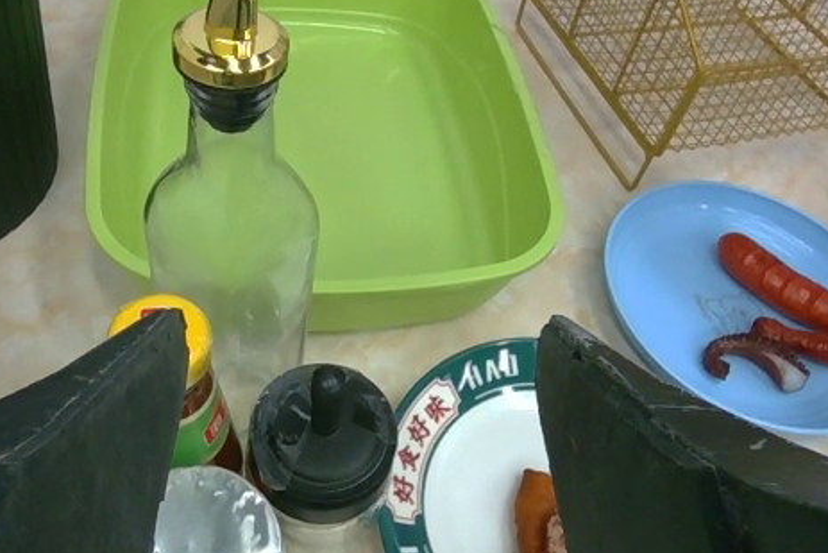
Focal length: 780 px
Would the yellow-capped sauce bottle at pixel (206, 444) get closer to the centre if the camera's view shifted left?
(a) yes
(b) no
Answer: a
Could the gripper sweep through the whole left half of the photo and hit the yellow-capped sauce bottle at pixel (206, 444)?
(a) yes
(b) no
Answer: a
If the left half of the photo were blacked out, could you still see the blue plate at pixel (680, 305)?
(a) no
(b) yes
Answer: b
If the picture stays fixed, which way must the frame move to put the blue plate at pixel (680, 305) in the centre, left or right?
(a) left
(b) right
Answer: b
